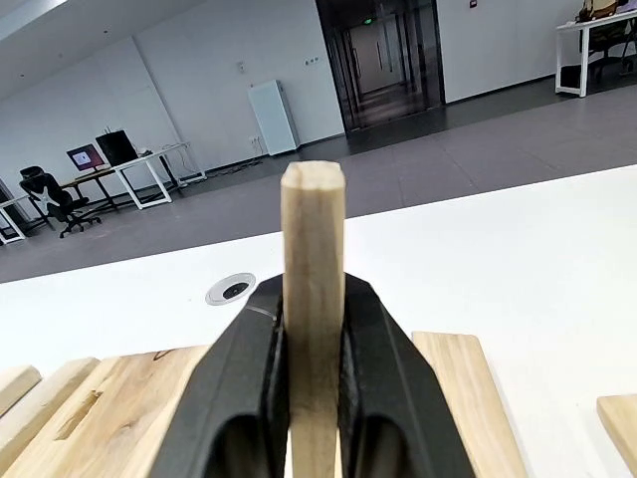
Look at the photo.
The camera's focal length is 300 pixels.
[request] Would the spot at pixel (x=597, y=453) be more than 7 cm from the camera in this shot? (Y/N)
[reply] Y
[request] If you measured from the camera, how much farther would the spot at pixel (x=116, y=330) be than the spot at pixel (x=478, y=396)? (in centimeters) Tell me briefly.
[reply] Depth difference is 19.0 cm.
[request] Looking at this photo, what's the depth of the spot at pixel (x=165, y=356)? (in centimeters) Tell me briefly.
[reply] Maybe 23.7 cm.
[request] is the spot at pixel (x=311, y=342) further away than 3 cm from cam
(Y/N)
[reply] Y
[request] Please tell me the depth of the spot at pixel (x=397, y=347) as seen from the camera. (in centimeters) Tell me briefly.
[reply] The spot at pixel (x=397, y=347) sits about 6.2 cm away.
[request] How far is the spot at pixel (x=457, y=358) from me, looking through this camera? (in centimeters) Tell me briefly.
[reply] The depth is 16.6 cm.
